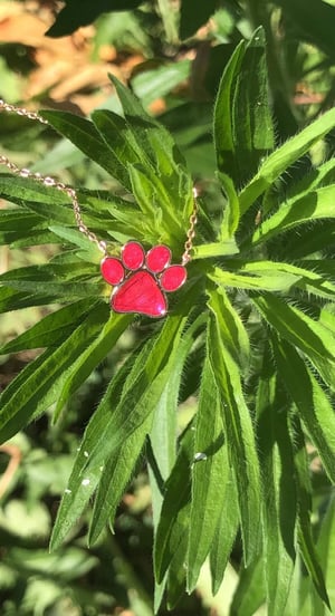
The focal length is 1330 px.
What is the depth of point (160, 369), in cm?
27.3
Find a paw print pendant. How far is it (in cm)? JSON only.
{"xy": [142, 279], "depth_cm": 27.7}
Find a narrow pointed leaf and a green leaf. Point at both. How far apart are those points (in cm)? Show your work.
Narrow pointed leaf: pixel (236, 424), depth ≈ 26.7 cm
Green leaf: pixel (166, 434), depth ≈ 32.1 cm
Offset in the image plane ≈ 1.6 cm
Depth offset = 32.1 − 26.7 = 5.4 cm
Total distance = √(offset in the image plane² + depth offset²) = √(1.6² + 5.4²) = 5.6 cm
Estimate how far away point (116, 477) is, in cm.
28.8
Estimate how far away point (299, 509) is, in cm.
30.5
